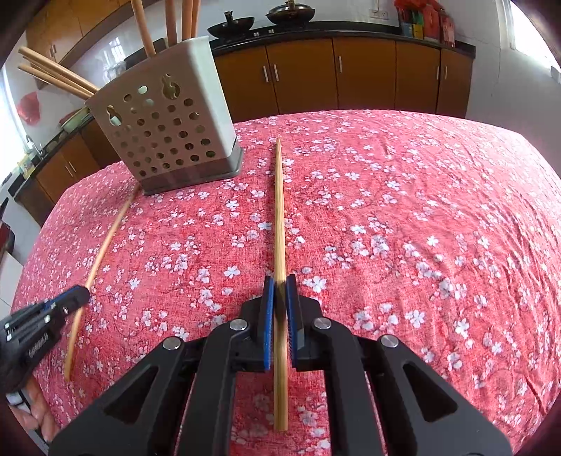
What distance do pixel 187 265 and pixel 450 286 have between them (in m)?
0.188

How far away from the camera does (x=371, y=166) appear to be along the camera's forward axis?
19.3 cm

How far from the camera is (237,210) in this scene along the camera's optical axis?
0.182m

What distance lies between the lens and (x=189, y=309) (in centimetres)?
12.9

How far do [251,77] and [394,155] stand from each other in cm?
116.9

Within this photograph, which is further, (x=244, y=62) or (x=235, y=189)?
(x=244, y=62)

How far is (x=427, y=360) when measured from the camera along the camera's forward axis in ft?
0.272

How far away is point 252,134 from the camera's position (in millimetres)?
269

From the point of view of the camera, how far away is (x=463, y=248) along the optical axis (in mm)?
119

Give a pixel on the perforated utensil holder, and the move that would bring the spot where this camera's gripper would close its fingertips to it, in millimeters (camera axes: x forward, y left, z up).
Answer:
(168, 123), offset (32, 102, 132)

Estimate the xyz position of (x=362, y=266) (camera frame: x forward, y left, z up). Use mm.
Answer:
(131, -53, -24)

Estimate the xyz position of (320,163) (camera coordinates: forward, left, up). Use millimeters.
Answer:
(206, -40, 64)

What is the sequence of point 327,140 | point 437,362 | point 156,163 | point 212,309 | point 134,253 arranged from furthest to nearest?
point 327,140, point 156,163, point 134,253, point 212,309, point 437,362

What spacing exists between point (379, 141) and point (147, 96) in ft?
0.806

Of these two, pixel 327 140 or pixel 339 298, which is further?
pixel 327 140

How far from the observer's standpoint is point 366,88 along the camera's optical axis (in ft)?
3.515

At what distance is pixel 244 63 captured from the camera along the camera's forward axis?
944 mm

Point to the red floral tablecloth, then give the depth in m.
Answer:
[421,210], 0.150 m

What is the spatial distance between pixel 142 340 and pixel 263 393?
93 millimetres
